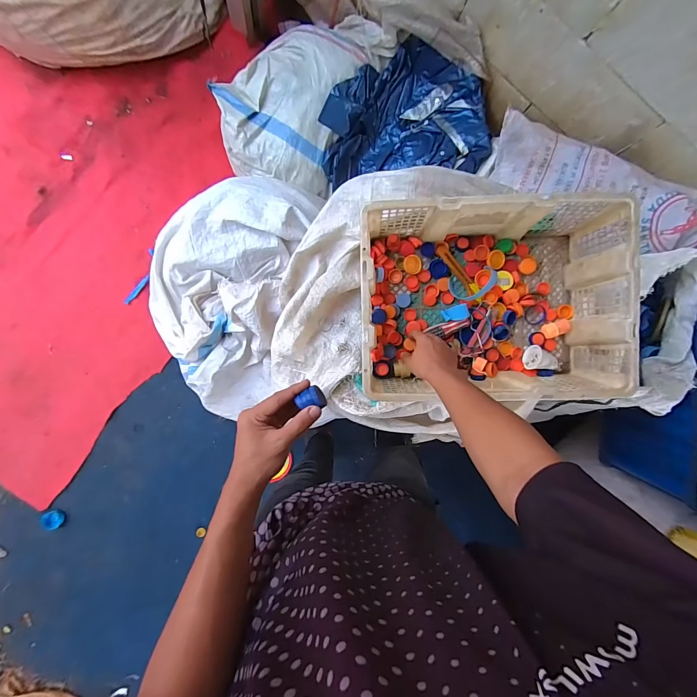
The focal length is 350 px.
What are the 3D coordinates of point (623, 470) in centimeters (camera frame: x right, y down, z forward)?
(88.5, 39.2, 112.2)

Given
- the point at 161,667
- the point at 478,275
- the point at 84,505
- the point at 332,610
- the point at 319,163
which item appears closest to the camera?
the point at 332,610

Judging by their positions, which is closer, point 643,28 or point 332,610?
point 332,610

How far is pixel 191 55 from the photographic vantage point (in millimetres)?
1356

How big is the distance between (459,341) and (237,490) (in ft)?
1.790

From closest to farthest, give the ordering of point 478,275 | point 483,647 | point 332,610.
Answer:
point 483,647 → point 332,610 → point 478,275

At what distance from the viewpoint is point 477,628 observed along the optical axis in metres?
0.247

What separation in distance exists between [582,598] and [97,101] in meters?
1.922

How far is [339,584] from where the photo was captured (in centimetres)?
30.9

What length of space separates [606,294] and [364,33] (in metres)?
1.166

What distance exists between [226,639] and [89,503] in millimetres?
1252

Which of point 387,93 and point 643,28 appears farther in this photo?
point 387,93

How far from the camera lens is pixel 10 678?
1.210 meters

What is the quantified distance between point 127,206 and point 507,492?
1.532 metres

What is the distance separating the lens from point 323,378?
2.485ft

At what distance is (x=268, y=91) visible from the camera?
1085mm

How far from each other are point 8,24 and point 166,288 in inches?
40.88

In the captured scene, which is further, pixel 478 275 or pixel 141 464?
pixel 141 464

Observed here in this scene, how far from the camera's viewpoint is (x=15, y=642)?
122.5cm

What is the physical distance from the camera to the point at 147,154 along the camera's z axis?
4.428 feet

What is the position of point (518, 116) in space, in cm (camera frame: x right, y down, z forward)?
(50.3, -68.8, 103.4)

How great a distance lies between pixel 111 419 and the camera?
4.164 feet

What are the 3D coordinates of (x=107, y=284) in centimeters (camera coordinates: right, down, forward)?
(-87.7, -23.4, 126.6)
